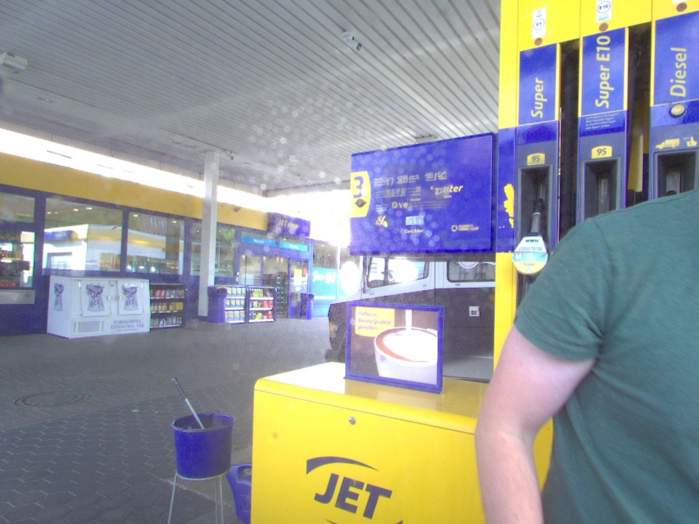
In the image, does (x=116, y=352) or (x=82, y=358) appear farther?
(x=116, y=352)

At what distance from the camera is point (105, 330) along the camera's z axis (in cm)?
985

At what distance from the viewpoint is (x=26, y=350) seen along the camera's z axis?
25.6 feet

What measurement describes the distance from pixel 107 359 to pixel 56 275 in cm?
306

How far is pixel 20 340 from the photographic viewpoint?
8664 millimetres

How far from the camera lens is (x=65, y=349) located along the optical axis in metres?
8.18

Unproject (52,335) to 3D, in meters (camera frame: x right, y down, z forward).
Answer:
(-6.07, 1.45, 9.41)

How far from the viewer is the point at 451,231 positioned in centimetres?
125

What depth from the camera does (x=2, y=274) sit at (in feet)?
34.1

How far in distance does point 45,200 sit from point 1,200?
1.06 metres

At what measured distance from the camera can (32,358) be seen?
23.9 ft

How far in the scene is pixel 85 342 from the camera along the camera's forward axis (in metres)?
8.98

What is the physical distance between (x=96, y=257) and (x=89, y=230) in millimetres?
886

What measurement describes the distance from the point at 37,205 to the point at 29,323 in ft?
11.3

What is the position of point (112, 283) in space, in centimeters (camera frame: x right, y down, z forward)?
(-518, 47, 1009)

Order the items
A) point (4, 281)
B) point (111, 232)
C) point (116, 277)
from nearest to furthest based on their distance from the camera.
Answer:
point (4, 281) < point (116, 277) < point (111, 232)

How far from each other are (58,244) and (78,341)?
107 inches

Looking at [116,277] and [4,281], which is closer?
[4,281]

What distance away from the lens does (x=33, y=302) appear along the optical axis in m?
9.52

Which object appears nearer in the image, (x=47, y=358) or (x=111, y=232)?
(x=47, y=358)

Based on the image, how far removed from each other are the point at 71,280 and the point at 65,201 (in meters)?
2.33

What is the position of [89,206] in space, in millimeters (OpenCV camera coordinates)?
(-6361, -1310, 11311)

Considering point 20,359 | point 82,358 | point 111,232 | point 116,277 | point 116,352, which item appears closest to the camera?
point 20,359
